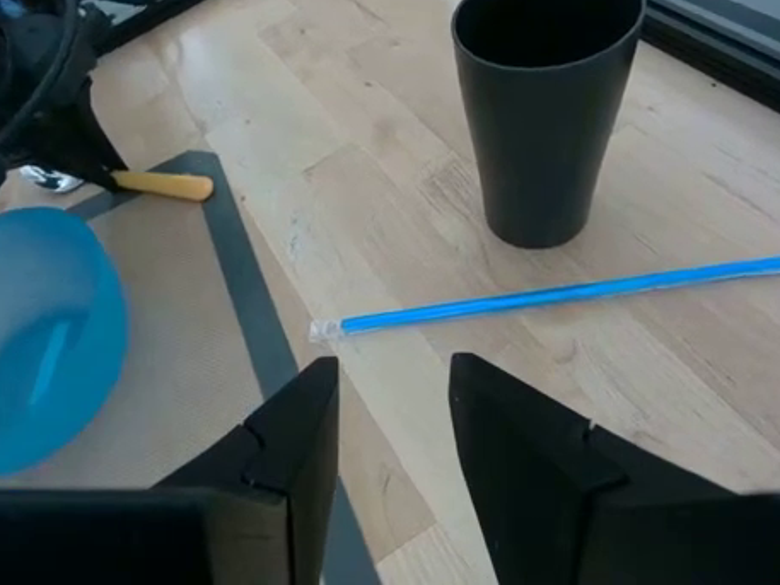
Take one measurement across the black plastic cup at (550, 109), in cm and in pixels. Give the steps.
Actual span ~ 6.5 cm
Opposite edges: (465, 109), (618, 109)
Span in the image = 618 - 465 = 153 px
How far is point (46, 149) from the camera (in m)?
0.388
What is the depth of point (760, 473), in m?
0.230
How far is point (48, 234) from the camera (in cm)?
35.5
